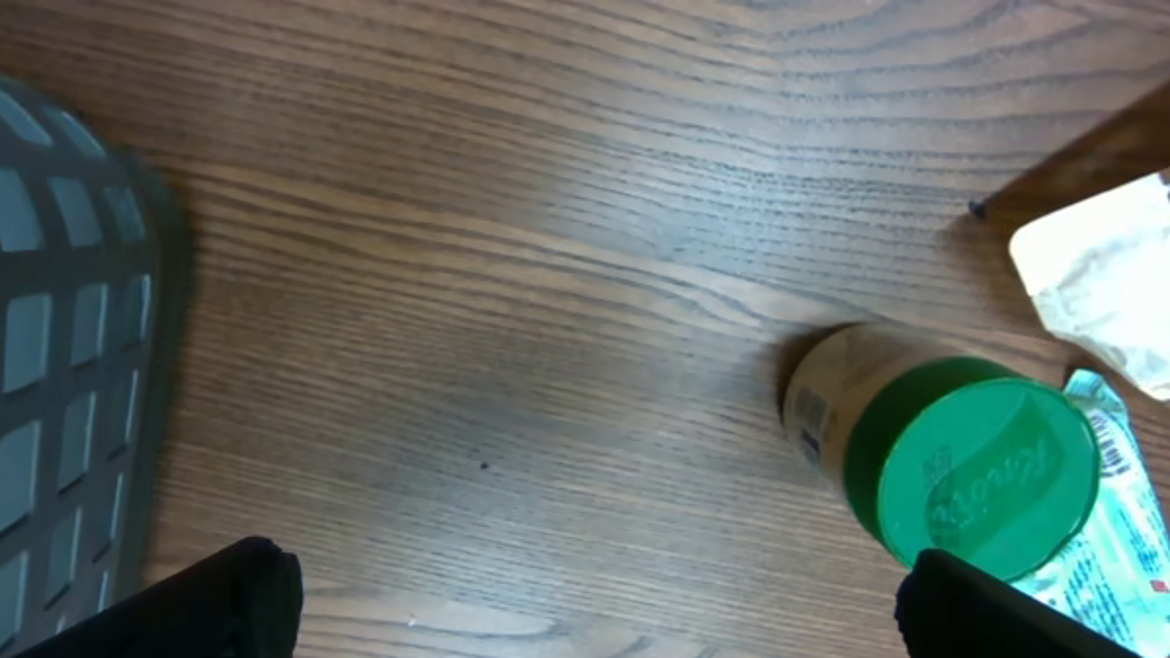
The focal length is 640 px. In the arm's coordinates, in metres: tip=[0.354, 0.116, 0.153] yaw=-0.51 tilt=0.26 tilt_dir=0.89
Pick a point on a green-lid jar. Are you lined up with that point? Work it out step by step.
Green-lid jar: at (954, 450)
Spot straight below the gripper: (574, 359)
Offset right in the image: about 0.106 m
Offset up in the image: about -0.009 m
Image right, in the arm's axes = (cos(yaw), sin(yaw)) = (cos(-0.51), sin(-0.51)) = (0.873, -0.488)
Image up, in the arm's axes = (-sin(yaw), cos(yaw)) = (0.488, 0.873)
Move = offset right * image right + offset up * image up = 0.106 * (0.873, -0.488) + (-0.009) * (0.488, 0.873) = (0.088, -0.060) m
Goal = tip + move = (0.354, 0.116) + (0.088, -0.060) = (0.442, 0.056) m
Length of the move = sqrt(0.088^2 + (-0.060)^2) = 0.107 m
Lined up (within 0.02 m)? 0.107 >= 0.02, so no
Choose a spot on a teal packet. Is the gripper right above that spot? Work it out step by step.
Teal packet: at (1110, 578)
Spot straight below the gripper: (574, 359)
Offset right in the image: about 0.213 m
Offset up in the image: about -0.084 m
Image right, in the arm's axes = (cos(yaw), sin(yaw)) = (cos(-0.51), sin(-0.51)) = (0.873, -0.488)
Image up, in the arm's axes = (-sin(yaw), cos(yaw)) = (0.488, 0.873)
Move = offset right * image right + offset up * image up = 0.213 * (0.873, -0.488) + (-0.084) * (0.488, 0.873) = (0.145, -0.177) m
Goal = tip + move = (0.354, 0.116) + (0.145, -0.177) = (0.499, -0.061) m
Length of the move = sqrt(0.145^2 + (-0.177)^2) = 0.229 m
Lined up (within 0.02 m)? 0.229 >= 0.02, so no
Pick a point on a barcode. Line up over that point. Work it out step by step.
Barcode: at (1114, 442)
Spot straight below the gripper: (574, 359)
Offset right in the image: about 0.209 m
Offset up in the image: about -0.028 m
Image right, in the arm's axes = (cos(yaw), sin(yaw)) = (cos(-0.51), sin(-0.51)) = (0.873, -0.488)
Image up, in the arm's axes = (-sin(yaw), cos(yaw)) = (0.488, 0.873)
Move = offset right * image right + offset up * image up = 0.209 * (0.873, -0.488) + (-0.028) * (0.488, 0.873) = (0.169, -0.126) m
Goal = tip + move = (0.354, 0.116) + (0.169, -0.126) = (0.523, -0.010) m
Length of the move = sqrt(0.169^2 + (-0.126)^2) = 0.211 m
Lined up before moving (within 0.02 m)? 0.211 >= 0.02, so no
